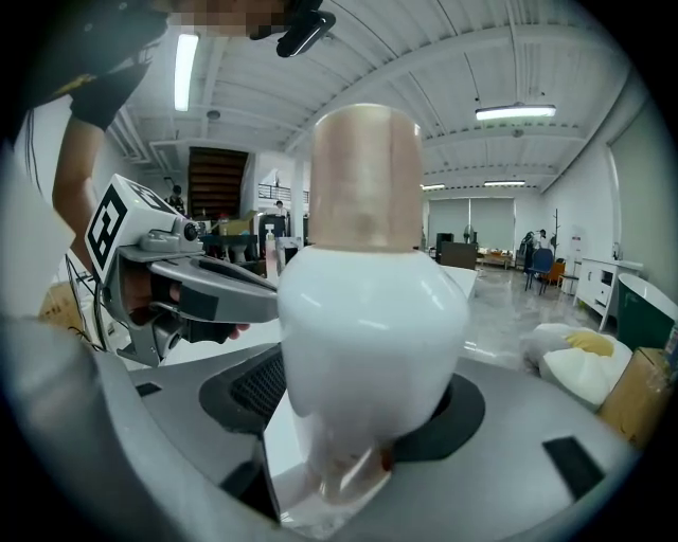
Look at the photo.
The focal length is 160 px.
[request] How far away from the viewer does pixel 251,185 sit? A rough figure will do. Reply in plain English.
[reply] The camera sees pixel 251,185 at a depth of 292 centimeters.
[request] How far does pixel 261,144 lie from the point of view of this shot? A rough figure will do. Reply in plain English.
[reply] The estimated depth of pixel 261,144 from the camera is 250 centimeters.
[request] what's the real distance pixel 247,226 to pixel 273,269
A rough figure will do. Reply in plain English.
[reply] As the crow flies, pixel 247,226 to pixel 273,269 is 262 centimeters.
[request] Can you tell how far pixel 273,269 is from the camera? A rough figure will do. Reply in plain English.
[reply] The depth of pixel 273,269 is 70 centimeters.
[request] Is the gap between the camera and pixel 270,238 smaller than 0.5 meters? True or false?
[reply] False.
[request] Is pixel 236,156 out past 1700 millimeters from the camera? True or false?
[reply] True.
